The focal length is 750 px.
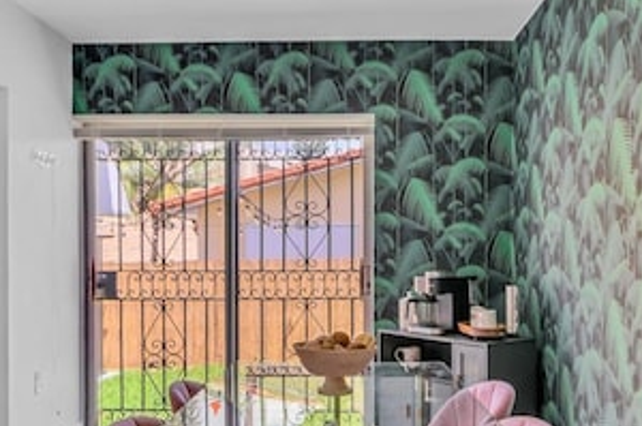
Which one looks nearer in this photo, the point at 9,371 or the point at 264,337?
the point at 9,371

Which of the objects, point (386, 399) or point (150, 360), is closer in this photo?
point (386, 399)

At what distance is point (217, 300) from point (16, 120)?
1670mm

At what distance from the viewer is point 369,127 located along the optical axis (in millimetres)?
4864

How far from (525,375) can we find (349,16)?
219 centimetres

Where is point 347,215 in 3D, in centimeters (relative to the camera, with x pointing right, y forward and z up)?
(18, 497, -2)

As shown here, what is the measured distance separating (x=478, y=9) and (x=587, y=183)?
136 cm

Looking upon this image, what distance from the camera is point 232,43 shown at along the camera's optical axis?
486cm

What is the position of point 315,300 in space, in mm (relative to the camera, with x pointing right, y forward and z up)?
(-32, 4950, -583)

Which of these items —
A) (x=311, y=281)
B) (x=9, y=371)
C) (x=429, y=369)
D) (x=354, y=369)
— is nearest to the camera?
(x=354, y=369)

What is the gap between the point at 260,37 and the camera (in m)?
4.72

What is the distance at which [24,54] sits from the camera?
4212mm

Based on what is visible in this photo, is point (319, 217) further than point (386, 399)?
Yes

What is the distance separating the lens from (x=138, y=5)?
4085 millimetres

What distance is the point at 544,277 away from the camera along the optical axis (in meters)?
3.95

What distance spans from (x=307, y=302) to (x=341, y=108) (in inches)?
50.5

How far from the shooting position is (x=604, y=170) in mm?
3001

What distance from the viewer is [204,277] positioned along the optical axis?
4.99m

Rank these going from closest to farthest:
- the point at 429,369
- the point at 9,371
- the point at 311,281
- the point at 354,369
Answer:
the point at 354,369 < the point at 429,369 < the point at 9,371 < the point at 311,281

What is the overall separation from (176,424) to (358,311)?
2.90 meters

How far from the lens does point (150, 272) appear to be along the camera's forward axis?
499cm

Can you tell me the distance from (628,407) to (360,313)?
2396mm

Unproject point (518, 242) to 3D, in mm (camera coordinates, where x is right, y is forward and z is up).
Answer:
(1207, 4553, -186)
